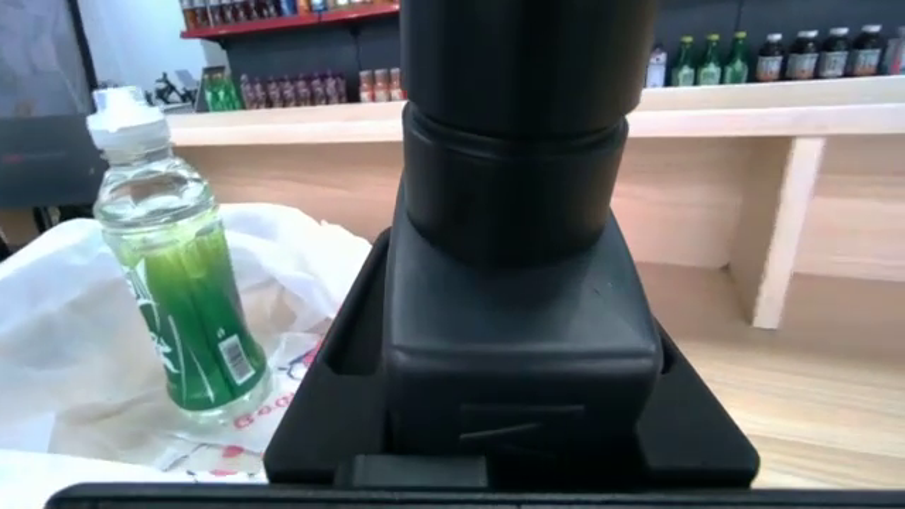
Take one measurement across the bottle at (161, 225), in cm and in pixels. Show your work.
Actual size ≈ 21.2 cm
Opposite edges: (111, 104), (240, 413)
Size in the image = sqrt((240 - 111)^2 + (413 - 104)^2) = 335 px
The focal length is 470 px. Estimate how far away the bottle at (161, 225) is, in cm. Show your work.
Depth = focal length * actual size / size in the image = 470 * 21.2 / 335 = 29.7 cm
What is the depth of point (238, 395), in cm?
32.4
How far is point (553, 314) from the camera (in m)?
0.064
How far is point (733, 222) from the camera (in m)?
0.429
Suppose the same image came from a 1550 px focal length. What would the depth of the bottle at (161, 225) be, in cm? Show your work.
Depth = focal length * actual size / size in the image = 1550 * 21.2 / 335 = 98.1 cm
